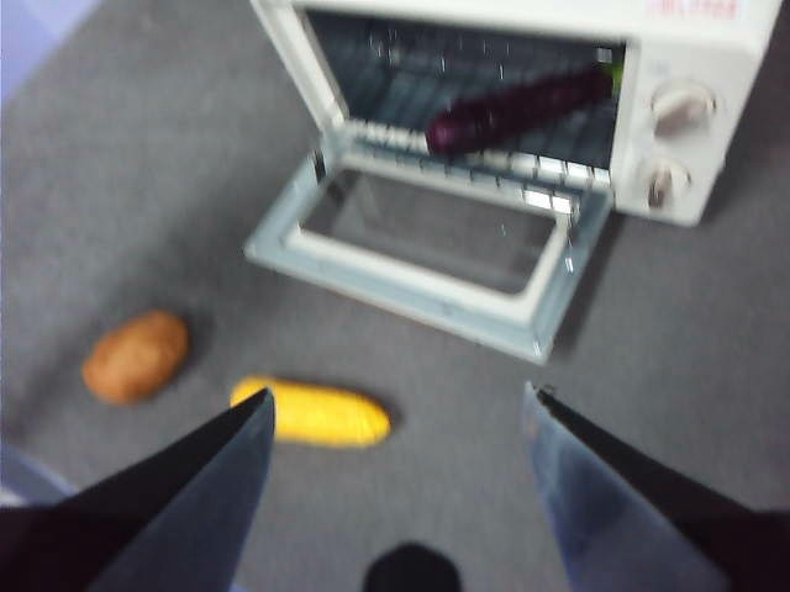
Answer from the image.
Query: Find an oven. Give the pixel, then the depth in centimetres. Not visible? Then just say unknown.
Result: (x=691, y=74), 32.8 centimeters
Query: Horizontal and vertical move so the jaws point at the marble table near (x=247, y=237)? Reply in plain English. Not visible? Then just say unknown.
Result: unknown
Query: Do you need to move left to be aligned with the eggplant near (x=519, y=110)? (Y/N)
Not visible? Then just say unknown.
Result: N.
